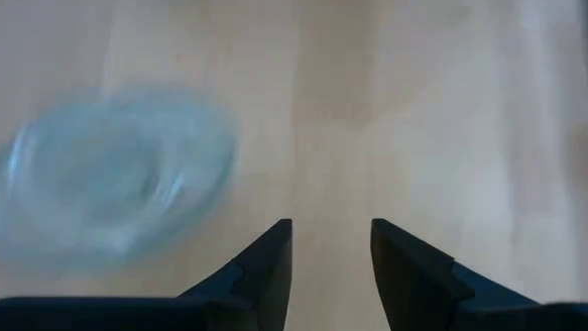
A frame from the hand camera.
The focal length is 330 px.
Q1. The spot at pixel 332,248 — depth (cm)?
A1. 16.3

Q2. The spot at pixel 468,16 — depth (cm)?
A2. 22.0

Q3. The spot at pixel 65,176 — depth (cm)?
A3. 14.1

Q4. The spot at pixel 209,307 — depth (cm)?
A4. 3.4

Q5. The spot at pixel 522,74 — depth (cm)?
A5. 22.1

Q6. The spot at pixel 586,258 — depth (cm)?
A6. 20.1

